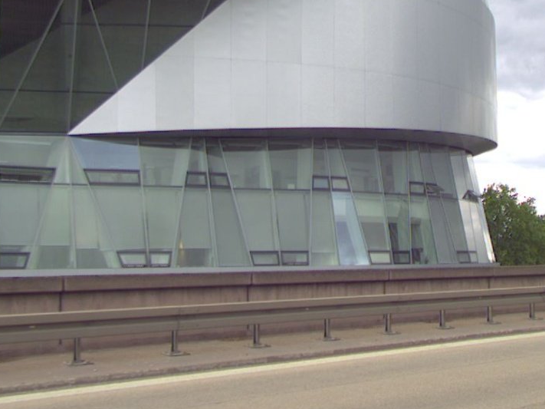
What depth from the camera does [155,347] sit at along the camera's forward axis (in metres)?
10.5

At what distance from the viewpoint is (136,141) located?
35345 millimetres

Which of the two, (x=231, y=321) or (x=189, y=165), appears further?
(x=189, y=165)

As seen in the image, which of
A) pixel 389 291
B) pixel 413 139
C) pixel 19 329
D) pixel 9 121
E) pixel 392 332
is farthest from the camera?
pixel 413 139

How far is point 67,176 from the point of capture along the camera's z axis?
34.0 metres

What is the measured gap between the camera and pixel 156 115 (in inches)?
1376

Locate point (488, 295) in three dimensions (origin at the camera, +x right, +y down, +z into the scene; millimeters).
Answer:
(3912, 1584, 13434)

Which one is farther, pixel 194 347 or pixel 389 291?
pixel 389 291

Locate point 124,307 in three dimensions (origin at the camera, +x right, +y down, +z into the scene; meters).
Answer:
(-1.78, 1.21, 9.37)

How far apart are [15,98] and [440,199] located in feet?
71.9

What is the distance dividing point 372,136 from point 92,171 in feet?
46.4

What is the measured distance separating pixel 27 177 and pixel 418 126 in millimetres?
19596

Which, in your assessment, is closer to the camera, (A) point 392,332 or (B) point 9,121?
(A) point 392,332

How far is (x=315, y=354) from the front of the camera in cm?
1028

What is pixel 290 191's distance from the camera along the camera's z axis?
36600mm

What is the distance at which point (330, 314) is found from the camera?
37.0ft

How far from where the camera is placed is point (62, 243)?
32.6 metres

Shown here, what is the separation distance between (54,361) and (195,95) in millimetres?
26764

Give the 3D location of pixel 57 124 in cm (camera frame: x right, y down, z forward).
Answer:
(-943, -337, 3452)

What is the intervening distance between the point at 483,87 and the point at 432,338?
34.4m

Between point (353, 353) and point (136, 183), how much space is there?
83.2 feet

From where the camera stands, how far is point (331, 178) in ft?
123

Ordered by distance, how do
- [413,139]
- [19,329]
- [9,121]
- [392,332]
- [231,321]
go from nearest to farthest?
[19,329]
[231,321]
[392,332]
[9,121]
[413,139]
